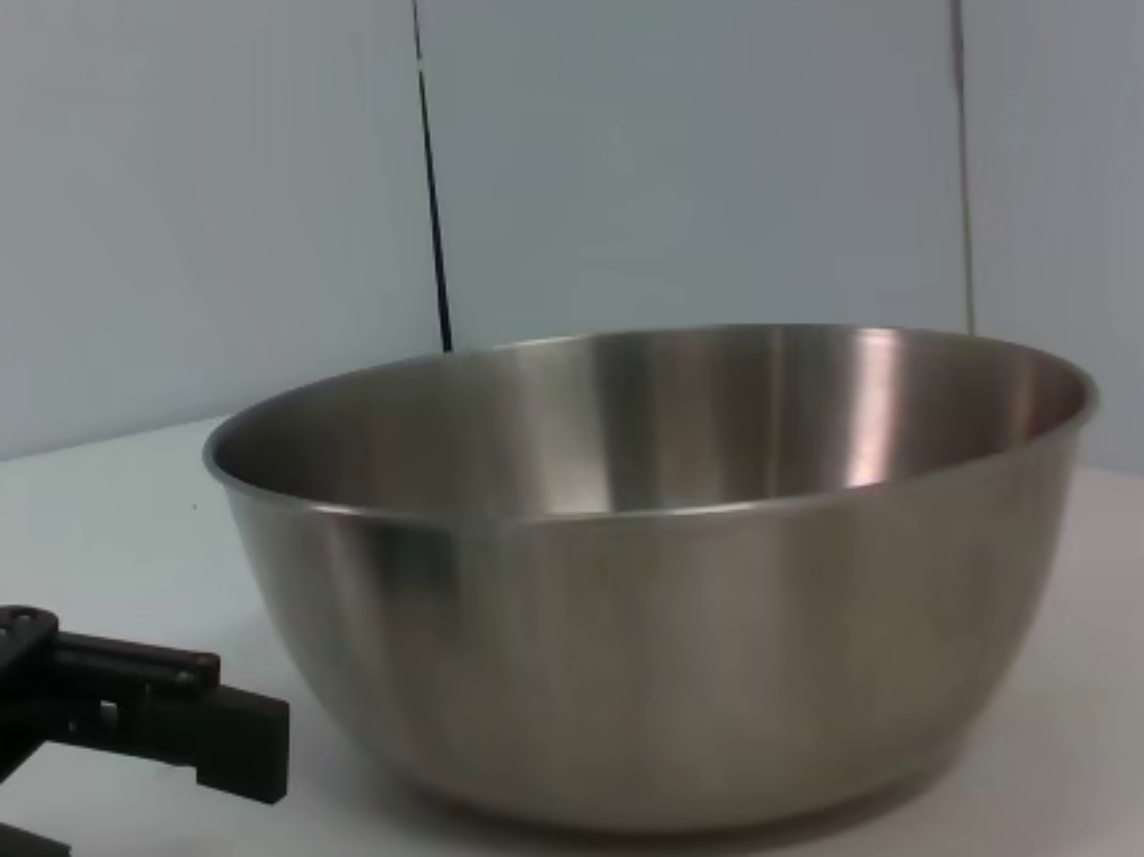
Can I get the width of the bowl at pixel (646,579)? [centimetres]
roughly 19.2 centimetres

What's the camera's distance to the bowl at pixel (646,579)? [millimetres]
Its depth is about 348 millimetres.

